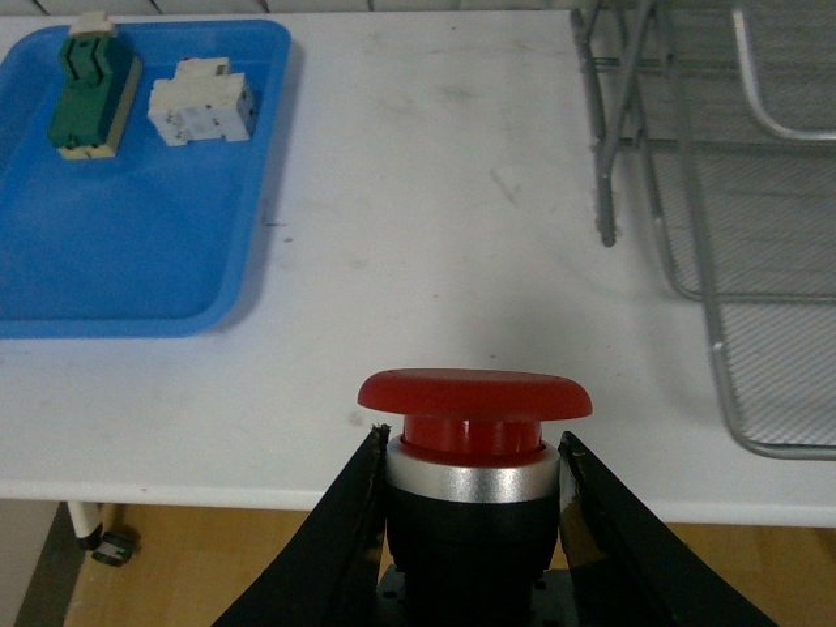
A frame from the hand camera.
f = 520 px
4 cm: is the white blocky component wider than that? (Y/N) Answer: Y
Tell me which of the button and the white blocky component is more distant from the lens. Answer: The white blocky component
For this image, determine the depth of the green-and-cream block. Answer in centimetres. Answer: Approx. 46.5 cm
